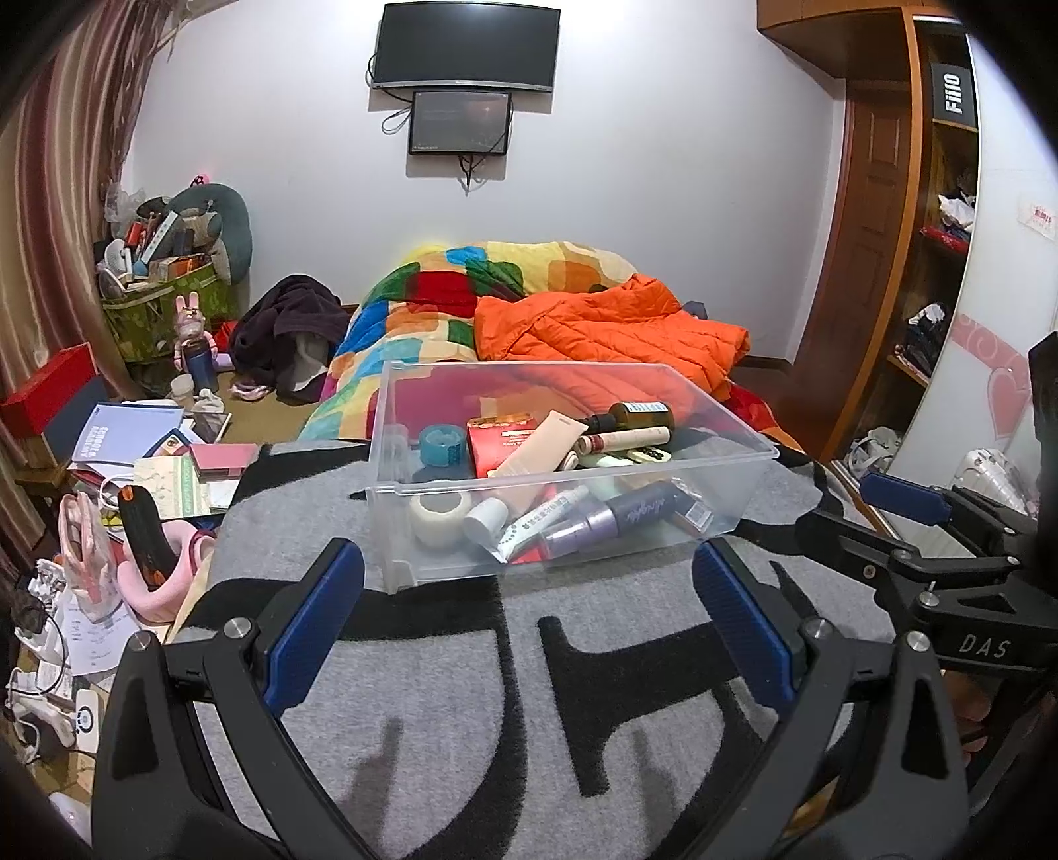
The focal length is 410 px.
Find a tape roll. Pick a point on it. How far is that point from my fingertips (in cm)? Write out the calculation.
Where the fingertips would meet: at (529, 533), depth ≈ 13.1 cm
Tape roll: at (438, 515), depth ≈ 18.8 cm
Forward = object depth - fingertip depth = 18.8 - 13.1 = 5.7 cm
Right of the fingertips ≈ -4.3 cm
Down from the fingertips ≈ 0.7 cm
Straight-line distance = sqrt(forward^2 + right^2 + down^2) = sqrt(5.7^2 + (-4.3)^2 + 0.7^2) = 7.2 cm
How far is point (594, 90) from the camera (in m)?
1.291
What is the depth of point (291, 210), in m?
1.362
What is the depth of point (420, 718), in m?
0.144
